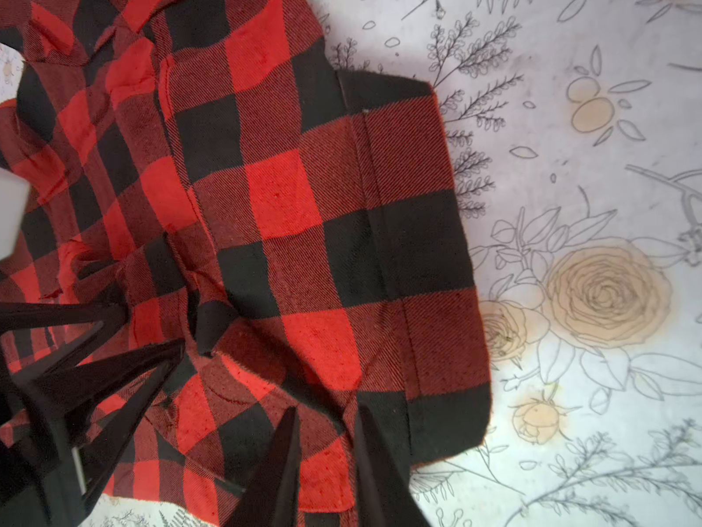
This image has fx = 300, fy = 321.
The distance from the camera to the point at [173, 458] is 200 mm.
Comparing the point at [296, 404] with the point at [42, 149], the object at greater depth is the point at [42, 149].
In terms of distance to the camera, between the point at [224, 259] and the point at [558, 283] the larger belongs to the point at [224, 259].
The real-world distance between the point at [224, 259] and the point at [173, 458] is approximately 145 mm.
